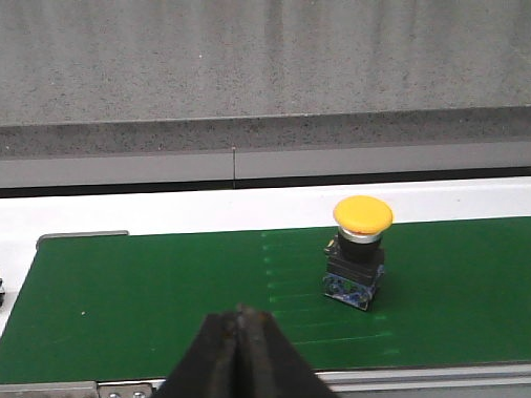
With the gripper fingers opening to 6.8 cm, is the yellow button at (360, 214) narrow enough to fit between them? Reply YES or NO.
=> YES
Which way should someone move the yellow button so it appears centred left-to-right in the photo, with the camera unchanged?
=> left
